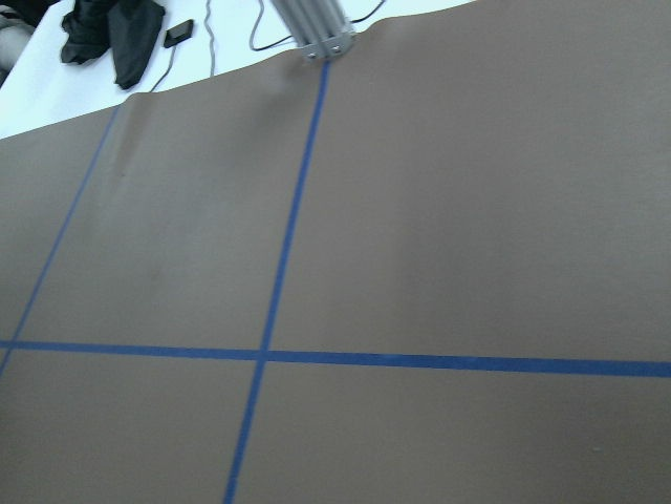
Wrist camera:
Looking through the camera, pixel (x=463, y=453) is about 13.4 inches away.
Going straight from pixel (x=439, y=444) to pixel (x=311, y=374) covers 4.9 inches.
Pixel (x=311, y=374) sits 16.6 inches from the camera.
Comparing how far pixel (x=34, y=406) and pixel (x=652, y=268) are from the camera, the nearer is pixel (x=652, y=268).
